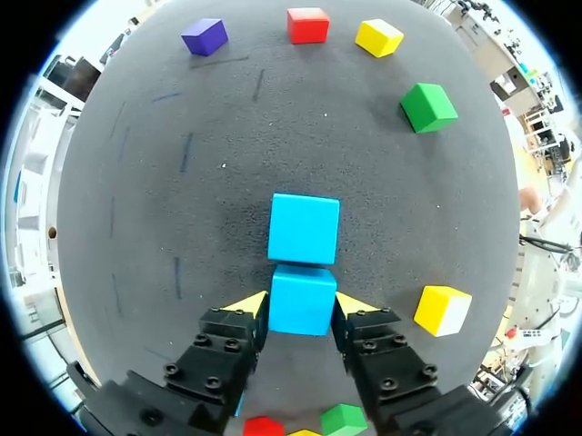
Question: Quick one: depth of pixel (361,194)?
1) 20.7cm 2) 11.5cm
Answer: 2)

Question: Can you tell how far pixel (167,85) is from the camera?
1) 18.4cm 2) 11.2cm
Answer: 2)

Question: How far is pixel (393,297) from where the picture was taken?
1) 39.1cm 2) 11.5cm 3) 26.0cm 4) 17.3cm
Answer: 2)

